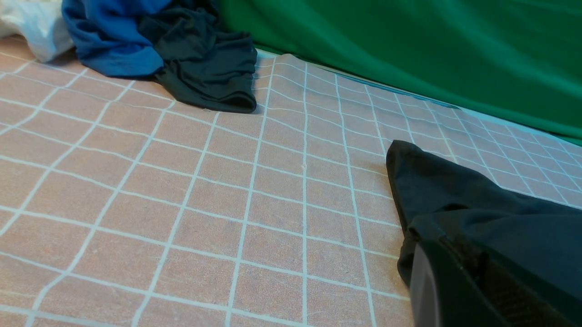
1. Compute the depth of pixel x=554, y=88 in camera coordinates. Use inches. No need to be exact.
It's 26 inches away.
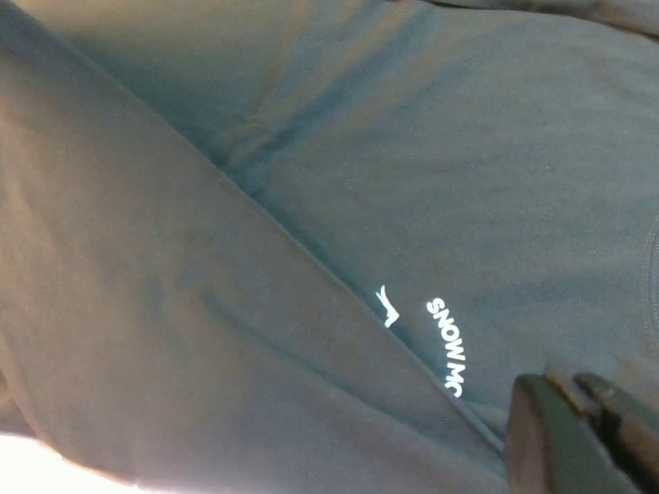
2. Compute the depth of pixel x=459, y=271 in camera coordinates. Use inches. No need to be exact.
It's 14 inches away.
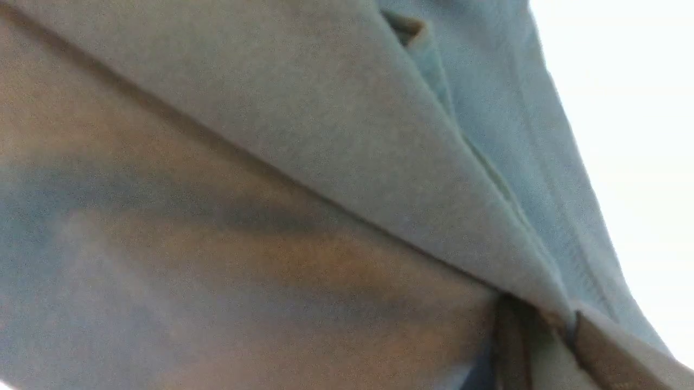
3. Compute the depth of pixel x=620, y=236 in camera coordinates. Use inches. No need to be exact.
It's 8 inches away.
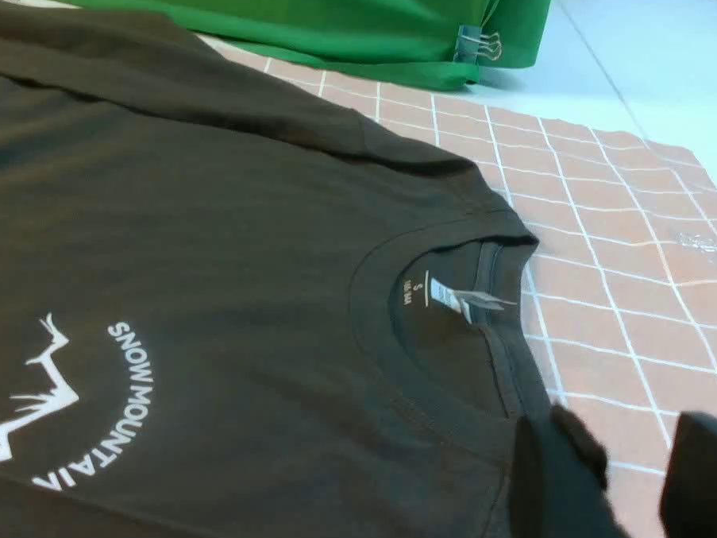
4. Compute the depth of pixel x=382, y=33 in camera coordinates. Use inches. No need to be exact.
It's 26 inches away.
